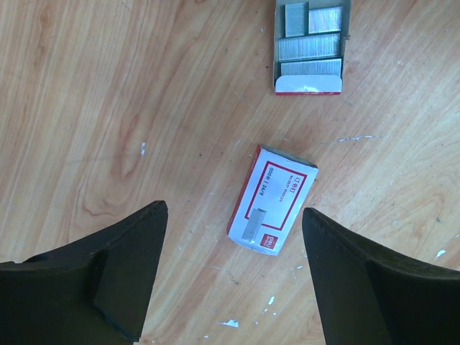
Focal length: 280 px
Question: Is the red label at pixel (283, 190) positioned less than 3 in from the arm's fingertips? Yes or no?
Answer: yes

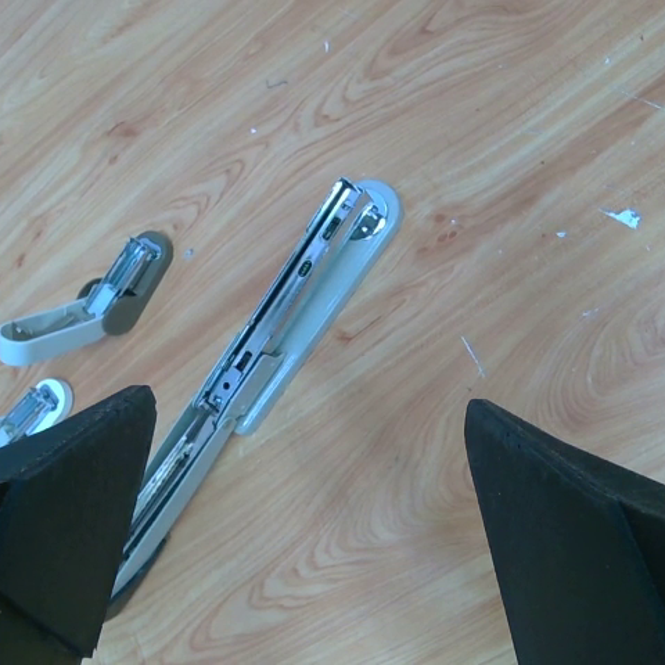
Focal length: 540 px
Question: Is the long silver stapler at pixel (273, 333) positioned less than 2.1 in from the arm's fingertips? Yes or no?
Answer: no

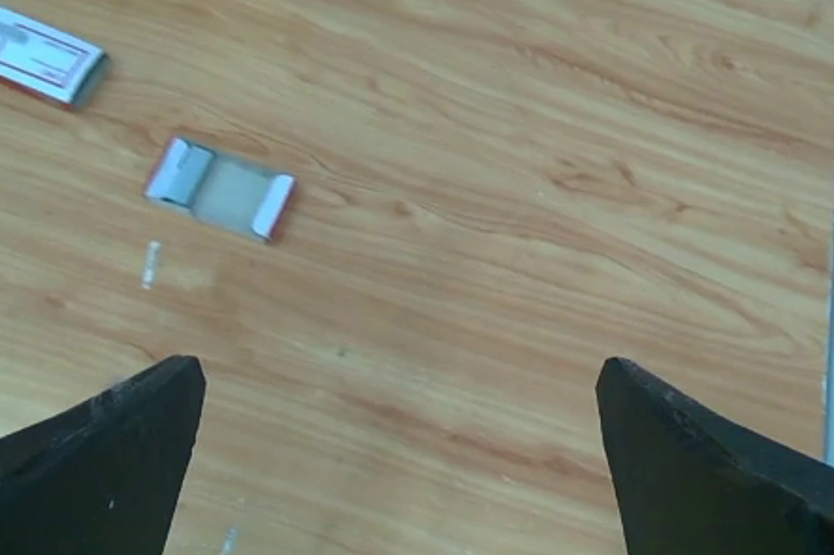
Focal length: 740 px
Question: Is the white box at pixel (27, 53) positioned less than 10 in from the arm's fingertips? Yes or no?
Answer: no

